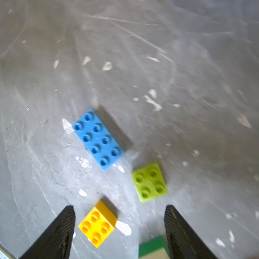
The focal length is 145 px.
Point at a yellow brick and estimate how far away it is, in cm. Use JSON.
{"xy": [97, 224], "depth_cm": 16.7}
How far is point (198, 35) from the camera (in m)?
0.169
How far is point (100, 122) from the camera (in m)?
0.168
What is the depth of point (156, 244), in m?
0.166
